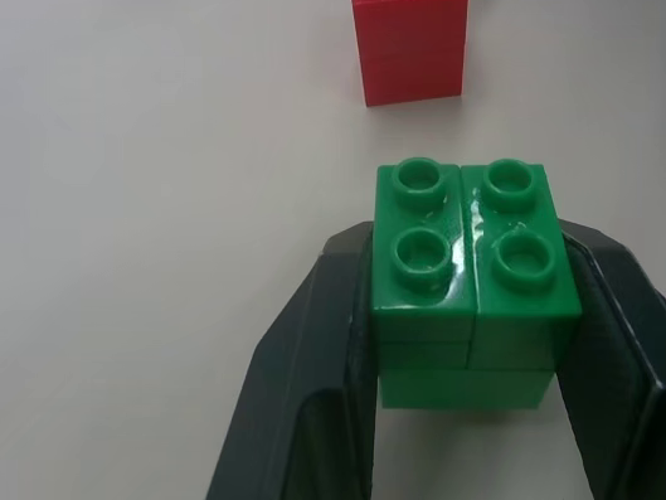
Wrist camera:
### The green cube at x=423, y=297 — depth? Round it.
7 cm

